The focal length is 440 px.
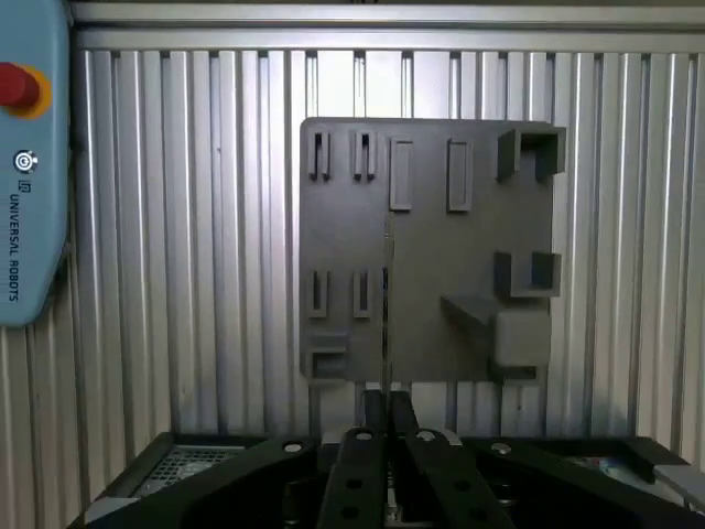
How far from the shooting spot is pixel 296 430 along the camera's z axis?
373 mm

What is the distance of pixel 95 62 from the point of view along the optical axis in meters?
0.35

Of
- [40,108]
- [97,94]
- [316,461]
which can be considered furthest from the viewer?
[97,94]

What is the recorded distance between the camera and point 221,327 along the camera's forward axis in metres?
0.37

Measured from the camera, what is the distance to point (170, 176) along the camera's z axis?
360mm

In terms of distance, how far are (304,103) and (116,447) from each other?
0.33 metres

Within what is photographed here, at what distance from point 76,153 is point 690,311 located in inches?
21.20

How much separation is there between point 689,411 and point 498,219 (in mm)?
240

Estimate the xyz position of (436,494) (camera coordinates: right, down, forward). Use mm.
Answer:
(16, 42, 80)

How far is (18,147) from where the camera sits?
1.037 feet

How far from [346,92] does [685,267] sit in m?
0.33

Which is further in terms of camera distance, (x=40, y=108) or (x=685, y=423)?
(x=685, y=423)

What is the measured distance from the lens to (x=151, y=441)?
369mm

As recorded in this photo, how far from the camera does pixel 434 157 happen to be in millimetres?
352

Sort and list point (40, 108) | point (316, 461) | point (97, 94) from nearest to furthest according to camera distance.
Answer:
point (316, 461) → point (40, 108) → point (97, 94)

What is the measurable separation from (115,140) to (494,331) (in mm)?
330

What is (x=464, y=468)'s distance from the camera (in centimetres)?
9.1

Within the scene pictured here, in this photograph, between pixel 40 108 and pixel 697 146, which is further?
pixel 697 146

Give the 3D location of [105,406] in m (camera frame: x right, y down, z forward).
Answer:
(-0.211, 0.117, 0.367)

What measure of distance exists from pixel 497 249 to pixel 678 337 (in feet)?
0.60

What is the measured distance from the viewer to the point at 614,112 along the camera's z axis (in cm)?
36.3

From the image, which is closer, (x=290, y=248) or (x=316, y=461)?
(x=316, y=461)

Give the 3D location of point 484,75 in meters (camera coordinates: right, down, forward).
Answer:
(0.110, -0.161, 0.358)
